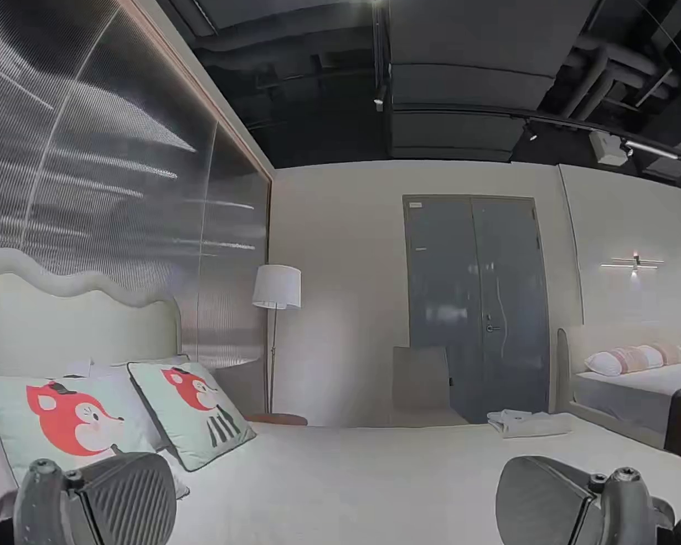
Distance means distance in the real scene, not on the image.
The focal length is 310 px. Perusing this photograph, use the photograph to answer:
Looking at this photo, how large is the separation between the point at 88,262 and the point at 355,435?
4.212 ft

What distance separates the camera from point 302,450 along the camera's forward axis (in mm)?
987

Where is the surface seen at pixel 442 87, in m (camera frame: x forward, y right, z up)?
(2.142, 0.781, 1.467)

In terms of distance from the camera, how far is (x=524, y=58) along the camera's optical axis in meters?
1.678

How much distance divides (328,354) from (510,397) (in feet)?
5.999

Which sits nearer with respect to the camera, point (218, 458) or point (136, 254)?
point (218, 458)

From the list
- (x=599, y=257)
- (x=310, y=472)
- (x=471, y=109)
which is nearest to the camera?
(x=310, y=472)

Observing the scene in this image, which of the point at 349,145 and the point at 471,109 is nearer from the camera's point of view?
the point at 471,109

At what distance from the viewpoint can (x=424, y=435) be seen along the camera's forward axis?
3.628ft

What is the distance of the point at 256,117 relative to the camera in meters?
3.656

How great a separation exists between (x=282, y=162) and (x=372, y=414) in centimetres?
285.0

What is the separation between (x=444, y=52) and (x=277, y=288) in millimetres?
2077

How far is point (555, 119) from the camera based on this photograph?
2.195 m

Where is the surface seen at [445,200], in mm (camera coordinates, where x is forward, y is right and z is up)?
(3056, 1064, 752)

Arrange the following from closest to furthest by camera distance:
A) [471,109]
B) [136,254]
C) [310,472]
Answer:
[310,472] < [136,254] < [471,109]

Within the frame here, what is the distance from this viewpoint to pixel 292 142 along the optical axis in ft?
11.409

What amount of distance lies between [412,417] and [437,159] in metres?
2.605

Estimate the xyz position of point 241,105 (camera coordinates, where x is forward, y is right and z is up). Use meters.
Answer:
(3.505, -1.222, 2.117)

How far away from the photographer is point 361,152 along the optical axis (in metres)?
3.298

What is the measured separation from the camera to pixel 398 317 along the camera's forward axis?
9.432 ft

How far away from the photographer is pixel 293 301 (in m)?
2.321

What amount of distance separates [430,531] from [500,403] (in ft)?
8.631

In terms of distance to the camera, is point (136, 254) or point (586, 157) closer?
point (136, 254)
